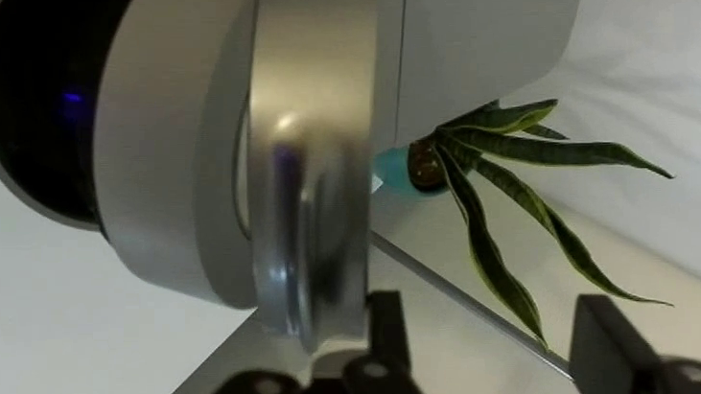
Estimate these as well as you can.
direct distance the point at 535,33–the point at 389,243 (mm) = 657
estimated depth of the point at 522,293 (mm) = 612
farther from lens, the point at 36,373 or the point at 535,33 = point at 36,373
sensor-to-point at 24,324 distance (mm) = 586
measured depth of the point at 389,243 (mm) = 961
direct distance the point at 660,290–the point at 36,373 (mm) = 920
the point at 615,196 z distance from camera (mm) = 1044
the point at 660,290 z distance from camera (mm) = 1112
